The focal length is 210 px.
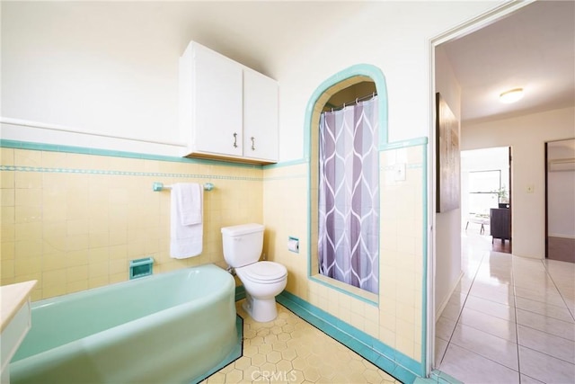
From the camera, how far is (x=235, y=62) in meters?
1.84

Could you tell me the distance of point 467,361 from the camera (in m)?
1.35

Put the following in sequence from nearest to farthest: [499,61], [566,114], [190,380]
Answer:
[190,380] < [499,61] < [566,114]

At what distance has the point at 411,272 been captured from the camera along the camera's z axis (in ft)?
4.21

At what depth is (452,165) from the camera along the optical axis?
2090mm

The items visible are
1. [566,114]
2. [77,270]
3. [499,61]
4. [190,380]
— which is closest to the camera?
[190,380]

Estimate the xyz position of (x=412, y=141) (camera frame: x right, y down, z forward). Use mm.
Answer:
(781, -314, 1278)

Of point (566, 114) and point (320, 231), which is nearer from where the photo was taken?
point (320, 231)

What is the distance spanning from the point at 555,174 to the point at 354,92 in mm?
5632

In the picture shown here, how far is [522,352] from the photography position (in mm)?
1425

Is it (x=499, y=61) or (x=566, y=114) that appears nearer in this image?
(x=499, y=61)

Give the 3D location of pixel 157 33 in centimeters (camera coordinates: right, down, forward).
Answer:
(-103, -125, 162)

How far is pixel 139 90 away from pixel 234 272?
183 cm

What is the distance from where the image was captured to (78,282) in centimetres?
144

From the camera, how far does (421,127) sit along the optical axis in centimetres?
125

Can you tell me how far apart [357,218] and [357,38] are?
1.41 m

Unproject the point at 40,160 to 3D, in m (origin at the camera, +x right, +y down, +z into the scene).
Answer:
(-1.59, -0.20, 1.33)

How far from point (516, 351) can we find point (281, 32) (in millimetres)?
2942

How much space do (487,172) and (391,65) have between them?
8.00 meters

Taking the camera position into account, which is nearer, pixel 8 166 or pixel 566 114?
pixel 8 166

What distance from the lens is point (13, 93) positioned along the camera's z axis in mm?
1264

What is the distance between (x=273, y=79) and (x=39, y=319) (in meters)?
2.53

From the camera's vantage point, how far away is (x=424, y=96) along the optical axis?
1236mm
